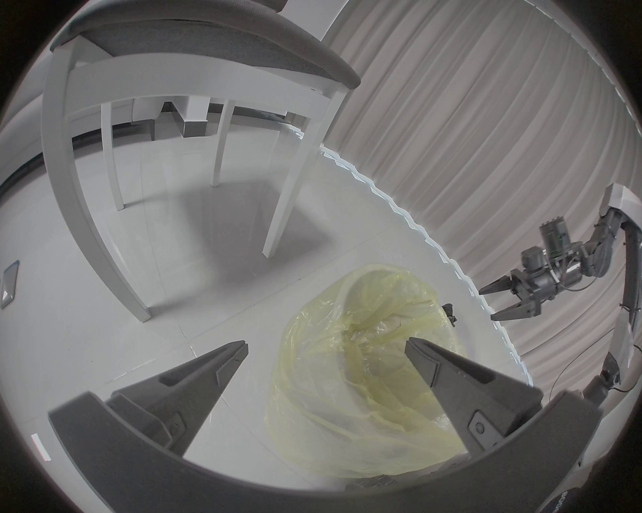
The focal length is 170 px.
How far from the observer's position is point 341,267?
1.888 ft

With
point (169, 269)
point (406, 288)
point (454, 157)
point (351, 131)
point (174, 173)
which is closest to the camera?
point (406, 288)

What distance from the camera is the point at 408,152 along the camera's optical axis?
1.112 m

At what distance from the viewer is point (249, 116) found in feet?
4.527

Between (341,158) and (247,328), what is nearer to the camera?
(247,328)

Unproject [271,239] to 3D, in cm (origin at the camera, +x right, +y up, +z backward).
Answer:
(-12.6, 4.4, -41.9)

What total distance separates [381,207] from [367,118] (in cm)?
81.2

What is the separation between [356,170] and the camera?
56.32 inches

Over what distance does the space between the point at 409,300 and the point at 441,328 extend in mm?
74

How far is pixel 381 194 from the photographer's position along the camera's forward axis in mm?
1352

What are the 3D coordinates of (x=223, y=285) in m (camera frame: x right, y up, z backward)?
(-0.227, -0.064, -0.361)

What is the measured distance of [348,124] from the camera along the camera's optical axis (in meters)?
1.316

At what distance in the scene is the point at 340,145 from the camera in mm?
1447

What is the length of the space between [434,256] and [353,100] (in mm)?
1465

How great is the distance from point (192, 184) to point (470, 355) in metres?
1.408

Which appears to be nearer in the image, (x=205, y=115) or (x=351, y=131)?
(x=205, y=115)

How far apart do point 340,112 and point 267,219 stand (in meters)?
1.444

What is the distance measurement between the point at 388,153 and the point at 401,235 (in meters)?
0.753

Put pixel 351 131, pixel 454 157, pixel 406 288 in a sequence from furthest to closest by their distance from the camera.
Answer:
pixel 351 131 > pixel 454 157 > pixel 406 288

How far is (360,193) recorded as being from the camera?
1.143 meters

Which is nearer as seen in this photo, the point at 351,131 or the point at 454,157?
the point at 454,157

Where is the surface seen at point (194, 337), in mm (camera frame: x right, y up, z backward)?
(-246, -155, -266)

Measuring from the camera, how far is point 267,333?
0.342 meters
